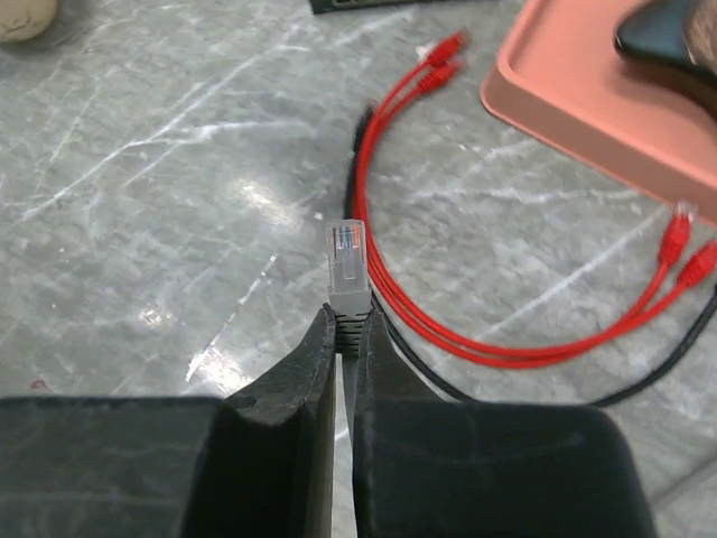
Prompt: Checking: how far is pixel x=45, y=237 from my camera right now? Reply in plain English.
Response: In camera coordinates, pixel x=45, y=237 has a depth of 14 in.

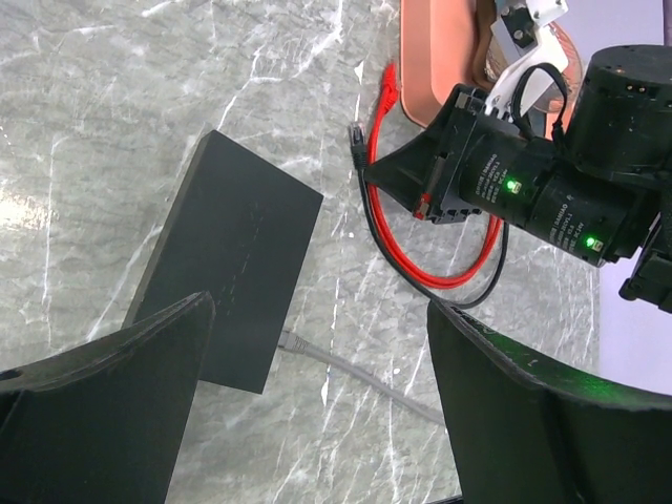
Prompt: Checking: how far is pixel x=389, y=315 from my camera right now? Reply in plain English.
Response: In camera coordinates, pixel x=389, y=315 has a depth of 16 in.

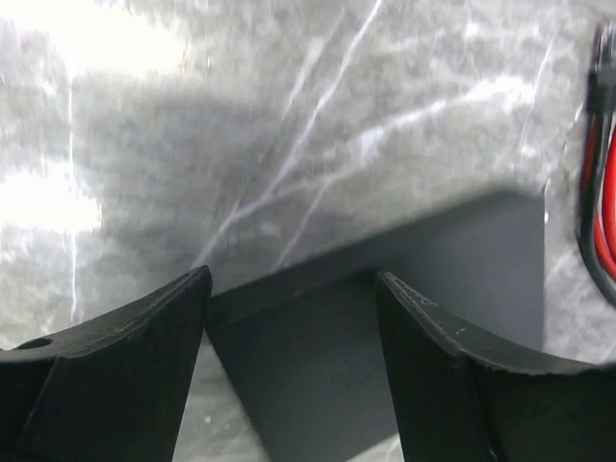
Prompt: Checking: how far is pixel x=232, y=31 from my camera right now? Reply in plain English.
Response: In camera coordinates, pixel x=232, y=31 has a depth of 5 in.

